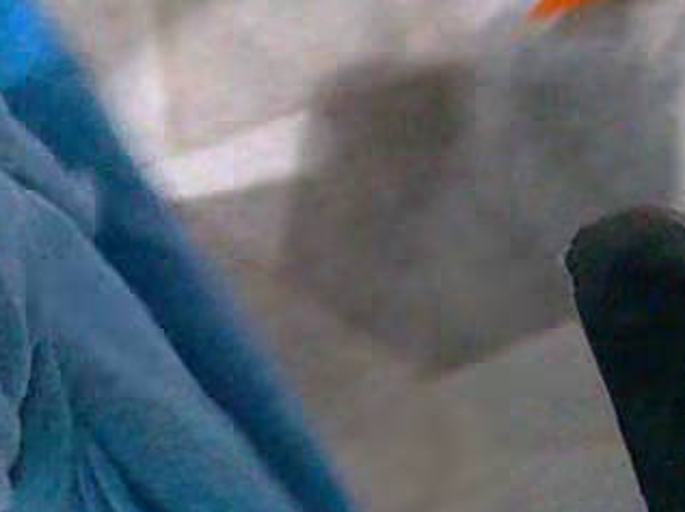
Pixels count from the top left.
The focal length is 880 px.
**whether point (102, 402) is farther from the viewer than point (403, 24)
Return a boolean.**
False

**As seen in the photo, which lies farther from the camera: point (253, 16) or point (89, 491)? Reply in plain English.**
From the camera's viewpoint, the farther of point (253, 16) and point (89, 491) is point (253, 16).

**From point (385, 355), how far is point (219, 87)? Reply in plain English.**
The distance of point (385, 355) from point (219, 87) is about 12.1 inches.

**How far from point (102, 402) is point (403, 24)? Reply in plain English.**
Straight-line distance, point (403, 24) to point (102, 402): 32.6 inches.

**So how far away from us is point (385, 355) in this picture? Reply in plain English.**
The distance between the lens and point (385, 355) is 34.6 inches.

